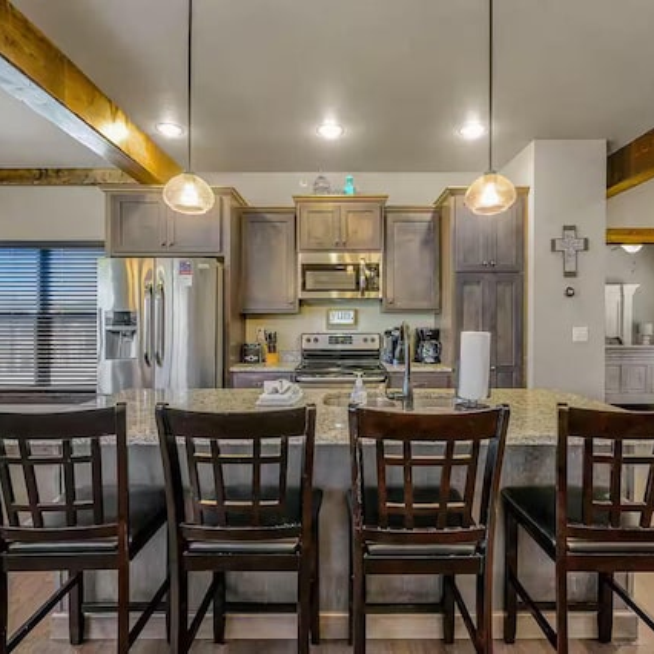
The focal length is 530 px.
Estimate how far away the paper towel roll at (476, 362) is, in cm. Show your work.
Endpoints: (476, 331), (472, 402)
Physical size ≈ 29.9 cm
Size in the image = √((476 − 472)² + (402 − 331)²) = 71 px
Distance = focal length × physical size ÷ size in the image = 530 × 29.9 ÷ 71 = 223.2 cm
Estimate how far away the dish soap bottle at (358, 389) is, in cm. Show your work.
Endpoints: (360, 372), (358, 406)
Physical size ≈ 15.6 cm
Size in the image = √((360 − 358)² + (406 − 372)²) = 34 px
Distance = focal length × physical size ÷ size in the image = 530 × 15.6 ÷ 34 = 243.2 cm
